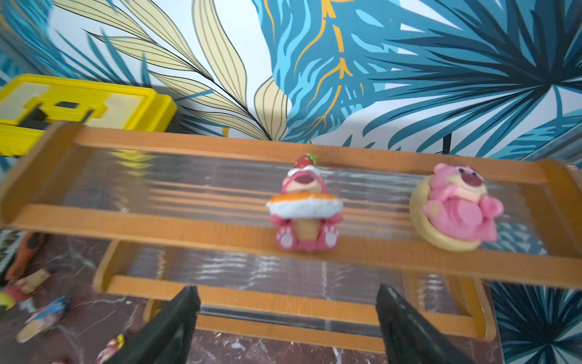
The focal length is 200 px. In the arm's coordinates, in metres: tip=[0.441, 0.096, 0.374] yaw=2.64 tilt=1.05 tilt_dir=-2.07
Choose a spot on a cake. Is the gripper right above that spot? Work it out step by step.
Cake: at (303, 208)
Going straight down, the gripper lands at: (285, 315)
Offset right in the picture ≈ 0.011 m
Offset up in the picture ≈ 0.048 m
Picture right, in the arm's axes = (cos(yaw), sin(yaw)) = (cos(2.64), sin(2.64)) = (-0.877, 0.481)
Picture up, in the arm's axes = (-sin(yaw), cos(yaw)) = (-0.481, -0.877)
Move = offset right × picture right + offset up × picture up = 0.011 × (-0.877, 0.481) + 0.048 × (-0.481, -0.877) = (-0.033, -0.037) m
Target = tip + move = (0.441, 0.096) + (-0.033, -0.037) = (0.408, 0.059) m
Distance to move = √((-0.033)² + (-0.037)²) = 0.050 m
Lined up (within 0.02 m)? 0.050 ≥ 0.02, so no
